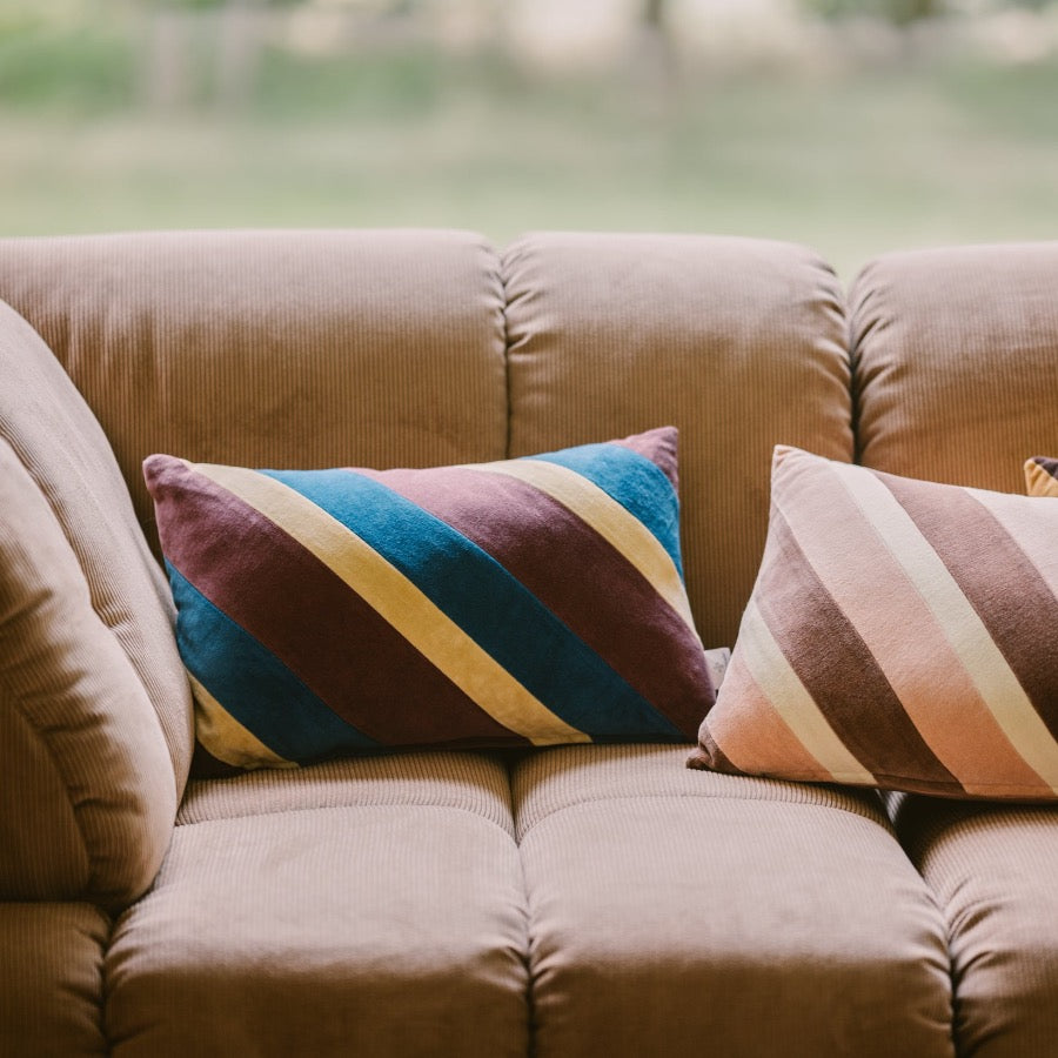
What's the end-to-end length of the striped throw pillow at (432, 602)? Roughly is fine. Spell it out.
Fifty-five centimetres.

